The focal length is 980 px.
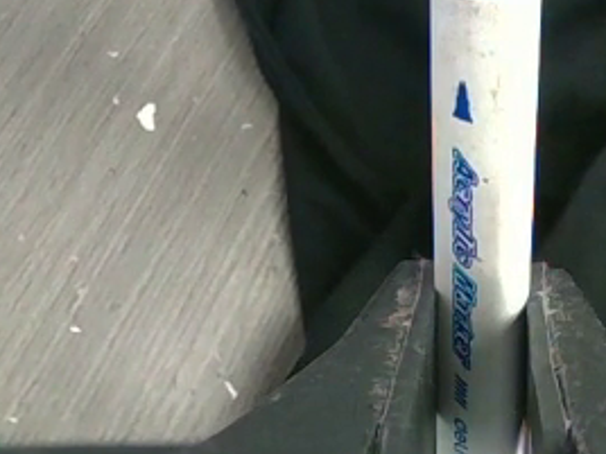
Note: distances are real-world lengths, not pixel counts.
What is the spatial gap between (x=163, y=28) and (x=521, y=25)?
0.30 metres

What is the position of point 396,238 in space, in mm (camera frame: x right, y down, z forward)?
(35, 4, 352)

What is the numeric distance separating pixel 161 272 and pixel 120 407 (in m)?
0.05

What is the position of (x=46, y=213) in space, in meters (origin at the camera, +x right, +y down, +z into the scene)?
(-0.087, -0.005, 0.362)

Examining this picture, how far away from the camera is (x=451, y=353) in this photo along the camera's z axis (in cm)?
12.8

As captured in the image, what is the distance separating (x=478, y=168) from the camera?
11.1 centimetres

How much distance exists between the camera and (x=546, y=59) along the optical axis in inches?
14.87

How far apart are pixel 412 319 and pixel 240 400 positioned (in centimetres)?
25.8

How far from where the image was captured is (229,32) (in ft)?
1.31

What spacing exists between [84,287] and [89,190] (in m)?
0.04

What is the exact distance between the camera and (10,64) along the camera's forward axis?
0.37m

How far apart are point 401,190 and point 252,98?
7.0cm

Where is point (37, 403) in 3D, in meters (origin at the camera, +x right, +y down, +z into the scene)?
(-0.085, 0.057, 0.347)

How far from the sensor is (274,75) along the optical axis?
386 mm

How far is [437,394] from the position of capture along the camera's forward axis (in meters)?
0.13

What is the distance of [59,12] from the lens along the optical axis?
38.1 centimetres

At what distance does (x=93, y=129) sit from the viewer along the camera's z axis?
37.4 cm
